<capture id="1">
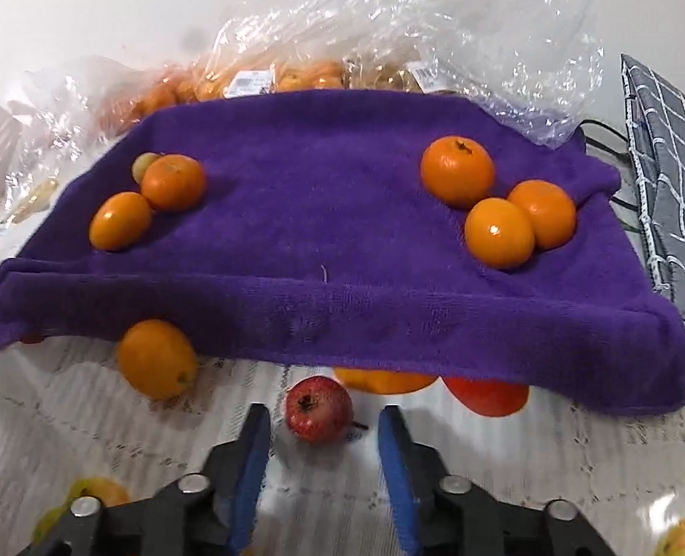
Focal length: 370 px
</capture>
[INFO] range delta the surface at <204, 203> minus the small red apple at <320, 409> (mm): 107
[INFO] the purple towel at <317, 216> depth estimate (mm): 199
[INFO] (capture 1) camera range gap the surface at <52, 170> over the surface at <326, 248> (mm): 105
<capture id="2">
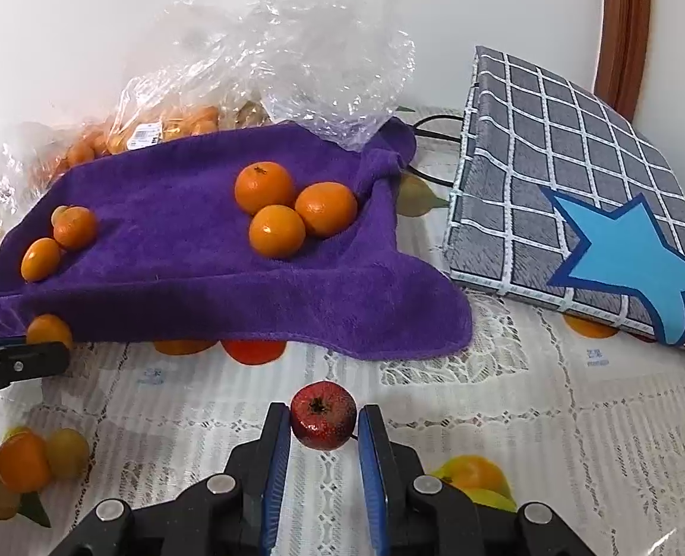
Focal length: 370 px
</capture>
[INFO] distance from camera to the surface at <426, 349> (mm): 172
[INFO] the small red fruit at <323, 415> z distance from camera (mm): 109
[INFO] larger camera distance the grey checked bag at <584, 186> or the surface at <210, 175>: surface at <210, 175>
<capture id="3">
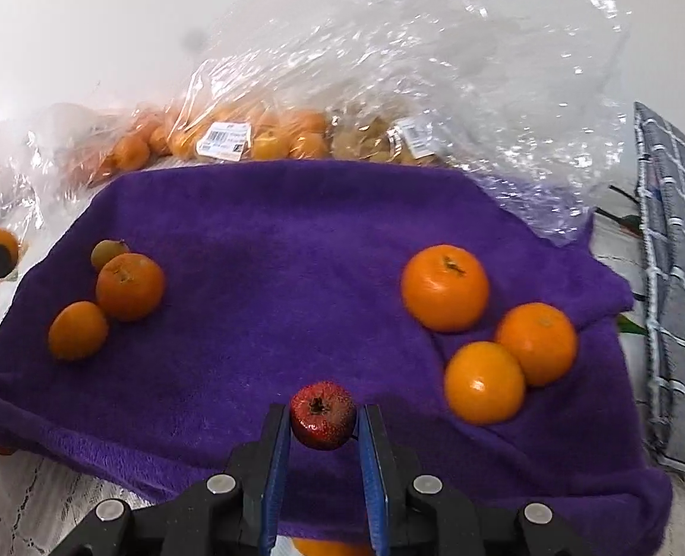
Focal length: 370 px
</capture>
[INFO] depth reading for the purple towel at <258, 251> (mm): 224
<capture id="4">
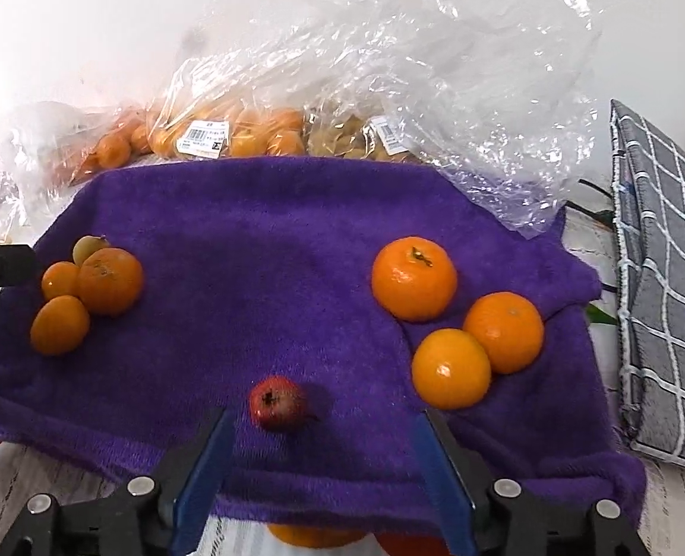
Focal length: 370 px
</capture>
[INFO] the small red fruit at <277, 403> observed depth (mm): 133
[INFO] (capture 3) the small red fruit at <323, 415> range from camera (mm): 109
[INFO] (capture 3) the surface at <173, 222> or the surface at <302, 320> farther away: surface at <173, 222>
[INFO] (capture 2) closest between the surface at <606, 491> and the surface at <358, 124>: surface at <606, 491>
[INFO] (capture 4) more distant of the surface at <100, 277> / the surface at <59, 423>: surface at <100, 277>
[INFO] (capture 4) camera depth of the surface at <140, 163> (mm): 345
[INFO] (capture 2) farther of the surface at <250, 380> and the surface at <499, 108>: surface at <499, 108>
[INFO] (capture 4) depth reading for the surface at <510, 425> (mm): 140
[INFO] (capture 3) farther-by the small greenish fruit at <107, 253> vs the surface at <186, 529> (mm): 146
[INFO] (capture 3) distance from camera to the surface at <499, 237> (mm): 214
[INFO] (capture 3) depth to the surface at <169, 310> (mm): 192
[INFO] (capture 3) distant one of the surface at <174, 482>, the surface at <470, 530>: surface at <174, 482>
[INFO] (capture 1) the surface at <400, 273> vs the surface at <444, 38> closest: surface at <400, 273>
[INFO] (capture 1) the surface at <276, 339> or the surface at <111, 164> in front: surface at <276, 339>
